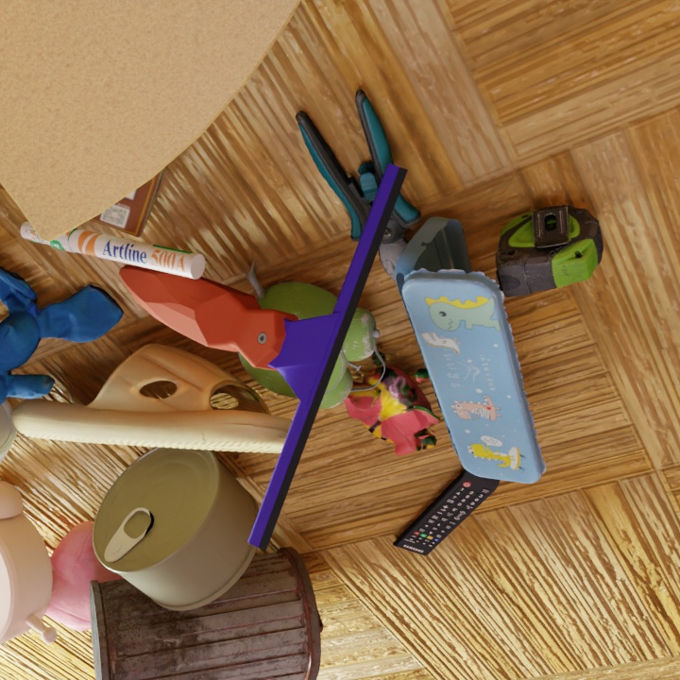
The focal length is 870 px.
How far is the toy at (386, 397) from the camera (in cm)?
67.5
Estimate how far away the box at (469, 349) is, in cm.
59.5
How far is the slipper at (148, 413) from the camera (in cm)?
67.3
